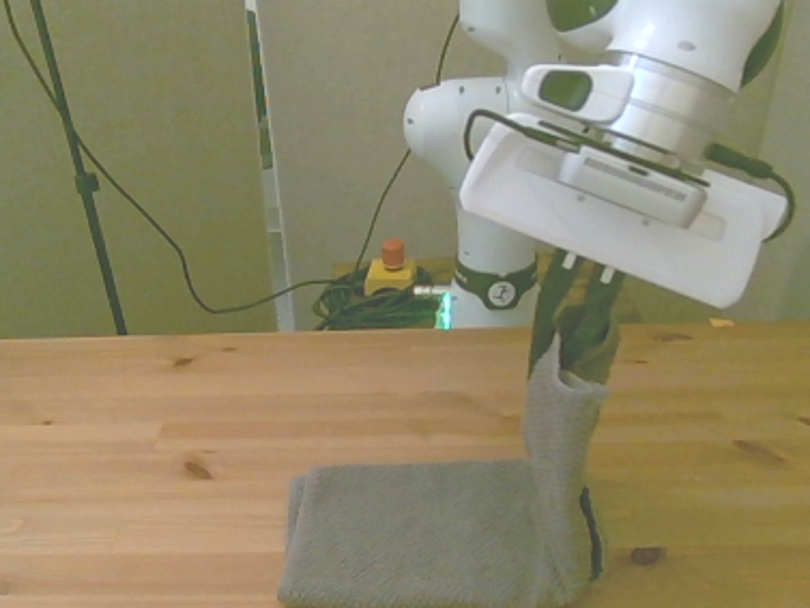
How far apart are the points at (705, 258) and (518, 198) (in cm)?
12.9
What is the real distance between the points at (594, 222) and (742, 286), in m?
0.106
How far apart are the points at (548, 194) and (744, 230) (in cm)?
12.7
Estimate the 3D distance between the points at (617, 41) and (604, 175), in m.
0.082
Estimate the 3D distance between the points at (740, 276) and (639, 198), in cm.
8.3
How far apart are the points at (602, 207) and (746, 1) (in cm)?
14.1
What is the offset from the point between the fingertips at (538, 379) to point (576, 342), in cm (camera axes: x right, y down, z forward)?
2.2, -2.5, -2.4
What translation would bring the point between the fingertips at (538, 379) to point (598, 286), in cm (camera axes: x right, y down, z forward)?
3.4, -6.3, -3.8
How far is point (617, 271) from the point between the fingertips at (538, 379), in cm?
9.6
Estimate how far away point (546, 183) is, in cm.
56.3
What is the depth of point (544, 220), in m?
0.569
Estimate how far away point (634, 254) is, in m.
0.564
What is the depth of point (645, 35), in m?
0.515
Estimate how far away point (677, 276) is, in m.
0.563
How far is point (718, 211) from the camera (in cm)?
54.7
